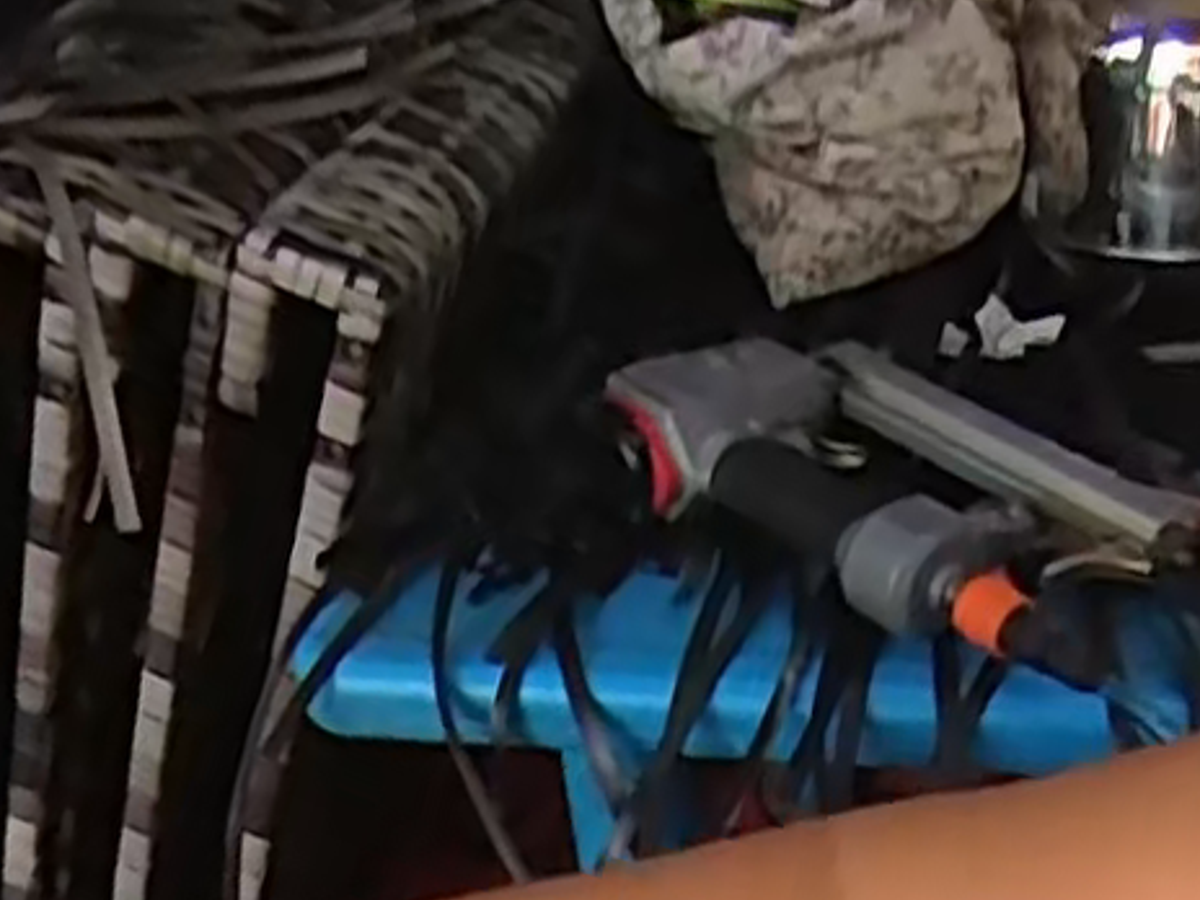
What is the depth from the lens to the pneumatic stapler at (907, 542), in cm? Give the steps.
Edges: (608, 383), (1188, 523)
True size parallel to the image plane: about 26.1 cm
Apparent size = sqrt((1188 - 608)^2 + (523 - 383)^2) = 597 px
Focal length: about 1730 px
Depth = focal length * true size / apparent size = 1730 * 26.1 / 597 = 75.6 cm
